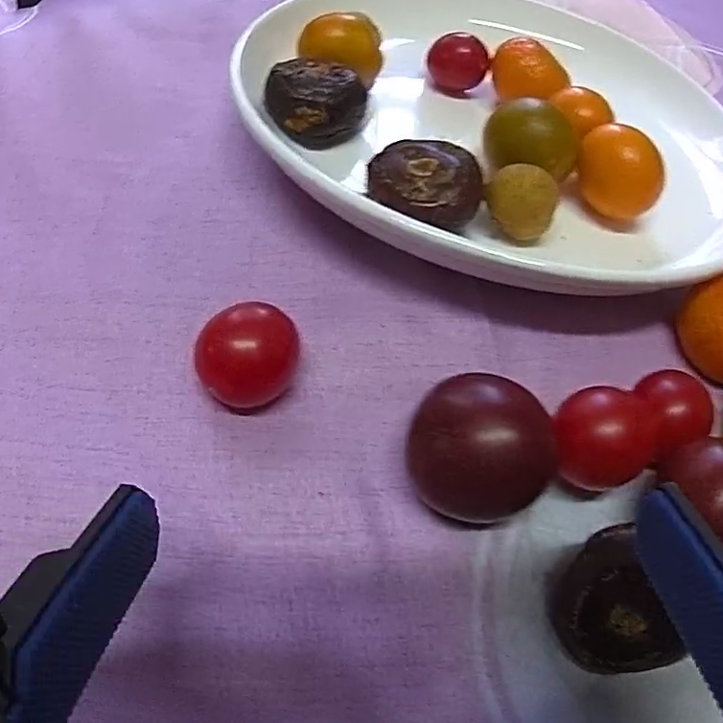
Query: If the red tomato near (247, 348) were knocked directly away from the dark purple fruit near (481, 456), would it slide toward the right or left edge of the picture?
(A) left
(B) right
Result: A
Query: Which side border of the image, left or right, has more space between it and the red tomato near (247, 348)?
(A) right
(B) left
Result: A
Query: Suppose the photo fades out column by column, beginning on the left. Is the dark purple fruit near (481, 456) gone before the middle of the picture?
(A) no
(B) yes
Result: A
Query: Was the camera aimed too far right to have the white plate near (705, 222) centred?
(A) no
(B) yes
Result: A
